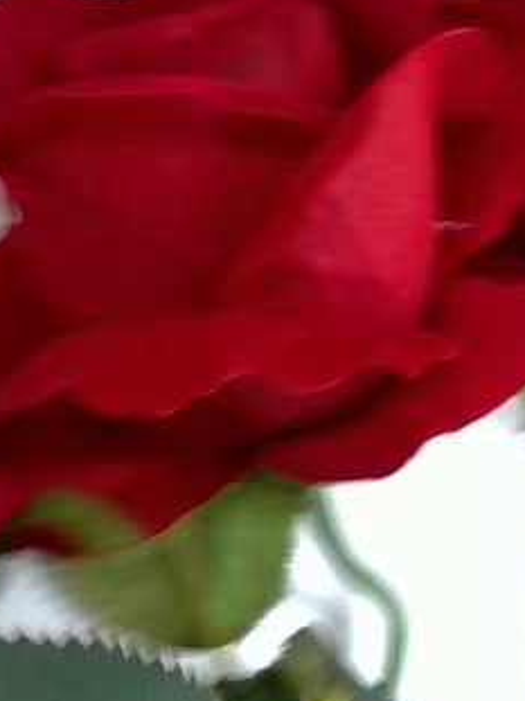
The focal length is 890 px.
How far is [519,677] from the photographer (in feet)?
0.672

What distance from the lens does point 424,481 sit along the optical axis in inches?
7.55

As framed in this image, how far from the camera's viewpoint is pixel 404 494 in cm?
19.0

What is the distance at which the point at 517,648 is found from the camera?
205 millimetres

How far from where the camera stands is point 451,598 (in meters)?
0.196

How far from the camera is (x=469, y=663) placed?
0.199 metres

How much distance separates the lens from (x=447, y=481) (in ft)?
0.632

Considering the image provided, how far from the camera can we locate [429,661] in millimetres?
195

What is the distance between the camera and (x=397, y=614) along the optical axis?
0.186 m
